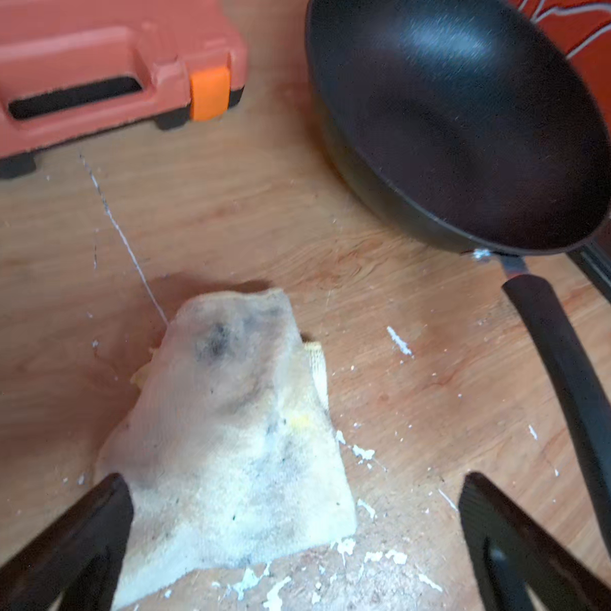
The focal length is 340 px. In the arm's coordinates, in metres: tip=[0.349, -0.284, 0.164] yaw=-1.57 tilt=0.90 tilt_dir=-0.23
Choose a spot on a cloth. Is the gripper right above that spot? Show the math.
Cloth: pixel (222, 450)
Spot straight below the gripper: (242, 469)
Error right in the picture ≈ -0.012 m
Error up in the picture ≈ 0.009 m
Picture right, in the arm's axes = (cos(yaw), sin(yaw)) = (cos(-1.57), sin(-1.57)) = (0.001, -1.000)
Picture up, in the arm's axes = (-sin(yaw), cos(yaw)) = (1.000, 0.001)
Move = error right × picture right + error up × picture up = -0.012 × (0.001, -1.000) + 0.009 × (1.000, 0.001) = (0.009, 0.012) m
New position = tip + move = (0.349, -0.284) + (0.009, 0.012) = (0.358, -0.272) m
Length of the move = √(0.009² + 0.012²) = 0.015 m
Lined up (within 0.02 m)? 0.015 < 0.02, so yes
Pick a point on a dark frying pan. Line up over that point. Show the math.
Dark frying pan: pixel (459, 115)
Spot straight below the gripper: (242, 469)
Error right in the picture ≈ 0.229 m
Error up in the picture ≈ 0.335 m
Picture right, in the arm's axes = (cos(yaw), sin(yaw)) = (cos(-1.57), sin(-1.57)) = (0.001, -1.000)
Picture up, in the arm's axes = (-sin(yaw), cos(yaw)) = (1.000, 0.001)
Move = error right × picture right + error up × picture up = 0.229 × (0.001, -1.000) + 0.335 × (1.000, 0.001) = (0.335, -0.229) m
New position = tip + move = (0.349, -0.284) + (0.335, -0.229) = (0.684, -0.513) m
Length of the move = √(0.335² + (-0.229)²) = 0.406 m
Lined up to begin with (within 0.02 m)? 0.406 ≥ 0.02, so no
